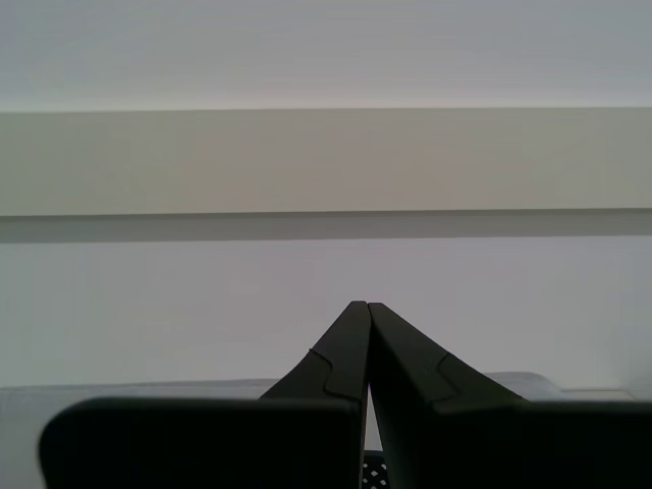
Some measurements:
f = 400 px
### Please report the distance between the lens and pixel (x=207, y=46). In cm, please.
42.5 cm

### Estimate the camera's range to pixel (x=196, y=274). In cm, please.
53.3 cm

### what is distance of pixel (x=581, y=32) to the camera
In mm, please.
427 mm

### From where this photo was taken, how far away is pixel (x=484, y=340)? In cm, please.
57.8 cm

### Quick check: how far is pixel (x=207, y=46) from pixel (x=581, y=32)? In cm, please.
40.7 cm

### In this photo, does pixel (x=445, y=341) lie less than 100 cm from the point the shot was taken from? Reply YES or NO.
YES

